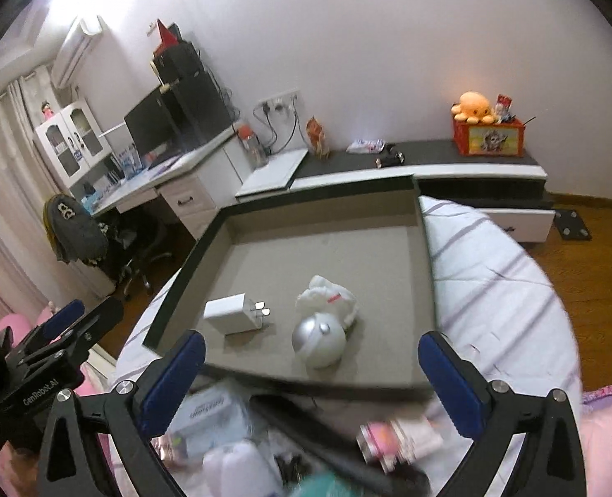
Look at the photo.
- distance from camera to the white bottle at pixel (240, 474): 4.6 inches
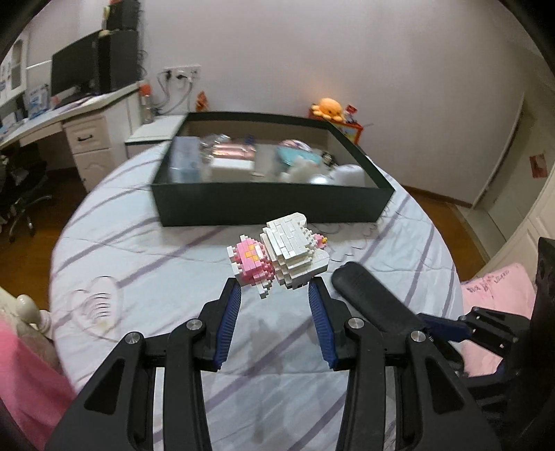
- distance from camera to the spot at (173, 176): 7.5 inches
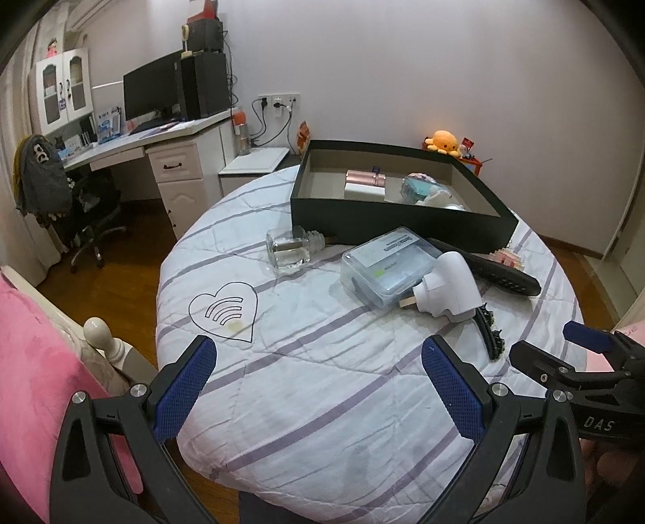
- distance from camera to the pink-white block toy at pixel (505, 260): 8.5 inches
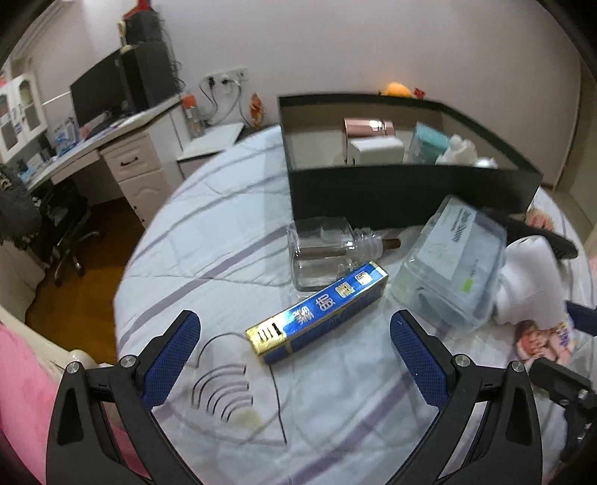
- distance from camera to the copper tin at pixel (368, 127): 7.7 inches
